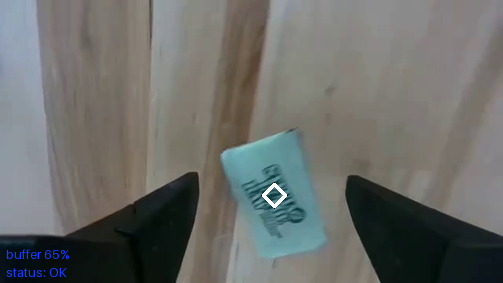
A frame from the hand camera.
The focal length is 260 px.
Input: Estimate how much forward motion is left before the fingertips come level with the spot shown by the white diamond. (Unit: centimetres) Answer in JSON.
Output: {"result_cm": 2.2}
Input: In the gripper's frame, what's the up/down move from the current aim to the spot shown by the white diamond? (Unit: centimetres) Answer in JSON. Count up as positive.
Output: {"up_cm": -1.7}
